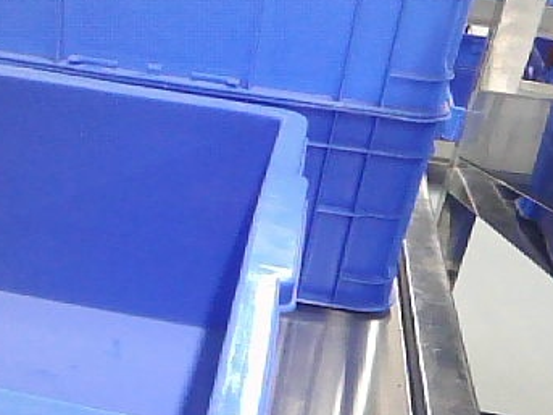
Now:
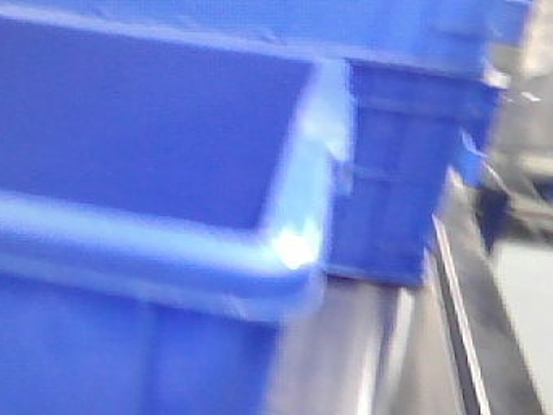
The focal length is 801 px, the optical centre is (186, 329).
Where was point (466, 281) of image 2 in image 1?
[428, 310]
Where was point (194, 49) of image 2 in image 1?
[164, 106]
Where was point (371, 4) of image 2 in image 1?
[337, 51]
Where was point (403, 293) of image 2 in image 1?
[369, 320]
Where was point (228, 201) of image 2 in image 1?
[199, 245]
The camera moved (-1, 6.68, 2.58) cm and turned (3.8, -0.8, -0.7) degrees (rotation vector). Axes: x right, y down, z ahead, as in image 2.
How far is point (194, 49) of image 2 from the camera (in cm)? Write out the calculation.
Same point in image 1: (164, 106)
Lens distortion: small
Without the rotation = (164, 106) rotated by (-3.8, 0.8, 0.7) degrees = (178, 162)
Parallax in y = 162 - 49 = 113 px
Pixels from centre = 162 - 329 = -167 px
Depth = (focal length × move down - pixels from centre × move ahead) / parallax = (801 × 6.68 - (-167) × 2.58) / 113 = (5350.68 - (-430.86)) / 113 = 5781.54 / 113 = 51.2 cm
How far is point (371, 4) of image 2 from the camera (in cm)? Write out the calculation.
Same point in image 1: (337, 51)
Lens distortion: small
Without the rotation = (337, 51) rotated by (-3.8, 0.8, 0.7) degrees = (348, 110)
Parallax in y = 110 - 4 = 106 px
Pixels from centre = 110 - 329 = -219 px
Depth = (focal length × move down - pixels from centre × move ahead) / parallax = (801 × 6.68 - (-219) × 2.58) / 106 = (5350.68 - (-565.02)) / 106 = 5915.7 / 106 = 55.8 cm
